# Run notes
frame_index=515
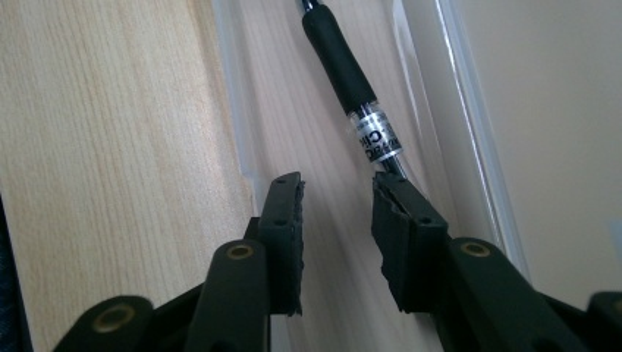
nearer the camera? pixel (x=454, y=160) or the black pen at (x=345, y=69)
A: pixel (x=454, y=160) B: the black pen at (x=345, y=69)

B

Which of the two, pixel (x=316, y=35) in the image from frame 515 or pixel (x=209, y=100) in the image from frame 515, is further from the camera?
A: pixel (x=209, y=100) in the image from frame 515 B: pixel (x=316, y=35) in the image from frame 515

A

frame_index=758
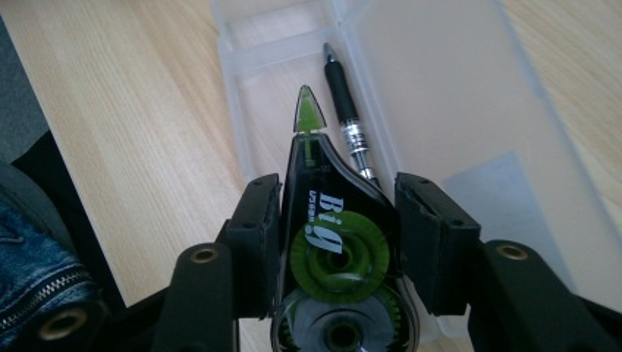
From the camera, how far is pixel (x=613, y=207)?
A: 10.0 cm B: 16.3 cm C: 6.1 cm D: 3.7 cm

B

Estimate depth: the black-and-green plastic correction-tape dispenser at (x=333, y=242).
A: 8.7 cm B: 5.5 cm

A

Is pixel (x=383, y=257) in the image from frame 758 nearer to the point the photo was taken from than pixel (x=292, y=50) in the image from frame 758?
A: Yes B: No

A

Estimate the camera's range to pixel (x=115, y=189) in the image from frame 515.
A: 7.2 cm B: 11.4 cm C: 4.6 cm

B

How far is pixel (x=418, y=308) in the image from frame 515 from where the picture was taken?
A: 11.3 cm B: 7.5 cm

B

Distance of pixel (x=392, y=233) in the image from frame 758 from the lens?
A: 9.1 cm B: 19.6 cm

A

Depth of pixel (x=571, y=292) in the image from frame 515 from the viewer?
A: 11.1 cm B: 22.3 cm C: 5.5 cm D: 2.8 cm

A

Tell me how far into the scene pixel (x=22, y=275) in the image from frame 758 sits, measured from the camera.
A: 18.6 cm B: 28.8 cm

A

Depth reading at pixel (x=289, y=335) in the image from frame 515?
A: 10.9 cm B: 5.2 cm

A

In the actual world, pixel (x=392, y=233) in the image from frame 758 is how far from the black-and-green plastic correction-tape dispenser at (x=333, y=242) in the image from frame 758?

1.7 cm.

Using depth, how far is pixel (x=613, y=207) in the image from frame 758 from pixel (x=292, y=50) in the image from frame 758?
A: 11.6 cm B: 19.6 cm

B

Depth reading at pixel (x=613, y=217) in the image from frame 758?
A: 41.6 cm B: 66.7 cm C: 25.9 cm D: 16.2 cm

D

